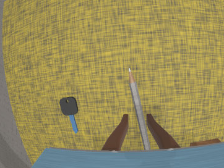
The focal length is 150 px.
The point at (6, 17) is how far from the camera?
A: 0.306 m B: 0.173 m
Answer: B
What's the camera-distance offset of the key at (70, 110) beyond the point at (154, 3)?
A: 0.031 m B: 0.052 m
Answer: A
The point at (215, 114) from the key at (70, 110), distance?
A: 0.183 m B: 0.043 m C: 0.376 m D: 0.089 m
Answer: A
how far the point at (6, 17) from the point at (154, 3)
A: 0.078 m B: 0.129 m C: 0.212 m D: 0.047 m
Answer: C
